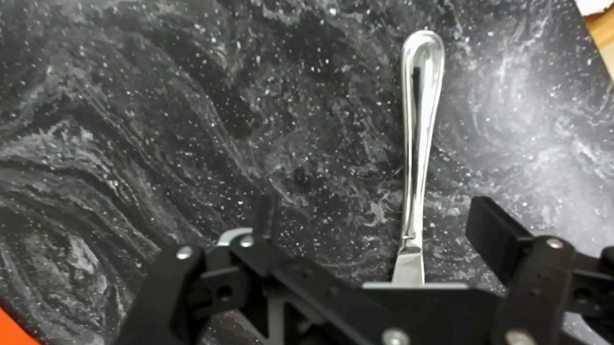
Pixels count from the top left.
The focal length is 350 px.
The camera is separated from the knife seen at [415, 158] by 186 mm.
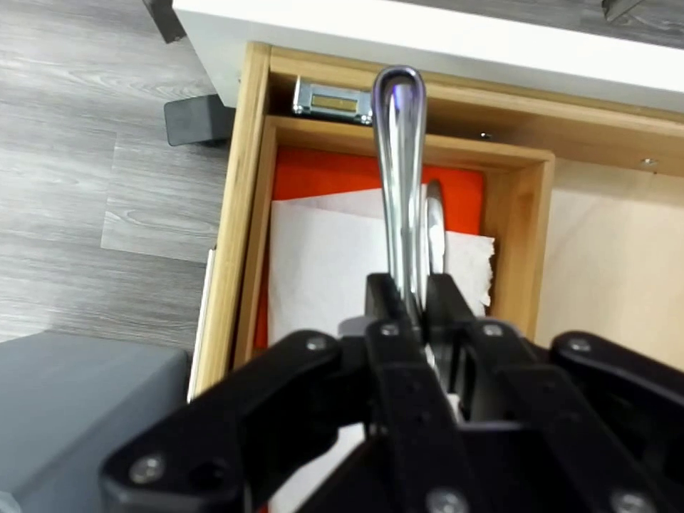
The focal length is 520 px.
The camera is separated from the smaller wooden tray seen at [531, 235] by 283 mm.
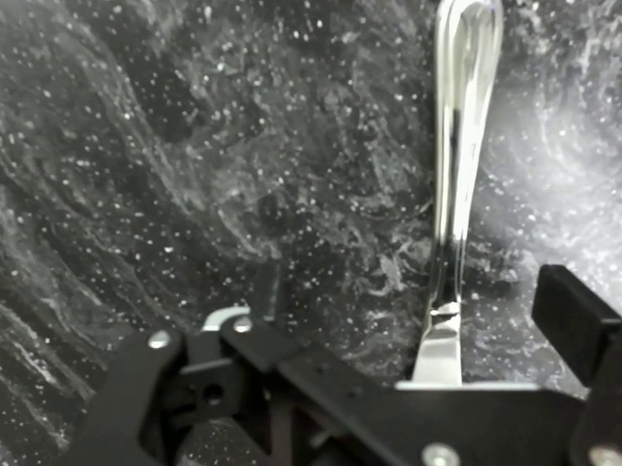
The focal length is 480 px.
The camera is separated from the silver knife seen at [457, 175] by 157 mm.
